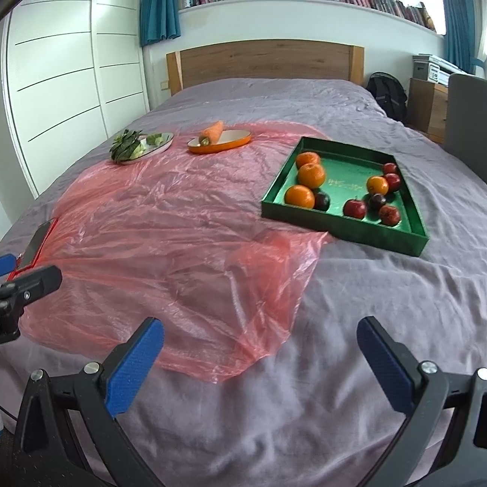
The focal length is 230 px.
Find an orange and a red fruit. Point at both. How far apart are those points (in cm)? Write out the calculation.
Orange: pixel (297, 195), depth ≈ 29.0 cm
Red fruit: pixel (353, 208), depth ≈ 28.2 cm
Gap in the image plane ≈ 7.6 cm
Depth gap = 29.0 − 28.2 = 0.8 cm
Total distance = √(gap in the image plane² + depth gap²) = √(7.6² + 0.8²) = 7.6 cm
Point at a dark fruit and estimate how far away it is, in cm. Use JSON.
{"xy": [389, 214], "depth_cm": 27.4}
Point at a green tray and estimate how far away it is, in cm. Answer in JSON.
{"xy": [349, 166], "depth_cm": 42.9}
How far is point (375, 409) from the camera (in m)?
0.129
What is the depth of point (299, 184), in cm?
36.5
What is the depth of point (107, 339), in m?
0.177
